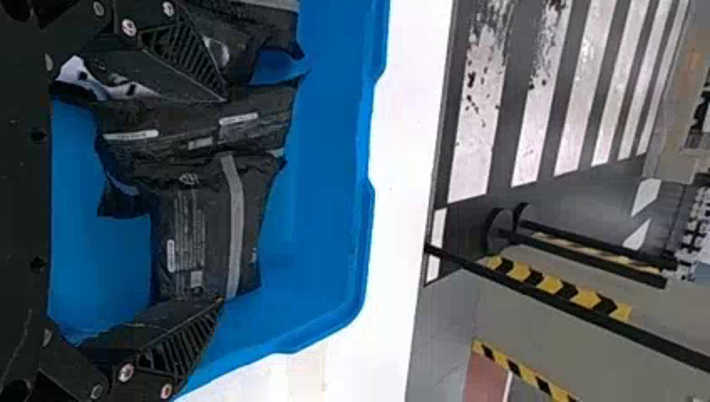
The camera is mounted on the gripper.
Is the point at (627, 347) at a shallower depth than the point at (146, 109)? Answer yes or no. no
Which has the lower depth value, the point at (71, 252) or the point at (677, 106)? the point at (71, 252)
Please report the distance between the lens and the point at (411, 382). ~2.17 m
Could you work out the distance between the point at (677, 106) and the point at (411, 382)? ~5.84 m
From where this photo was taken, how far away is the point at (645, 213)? ~6.24 m
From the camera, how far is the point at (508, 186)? ~2.35 m
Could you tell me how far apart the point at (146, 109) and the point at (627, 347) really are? ~2.41 m
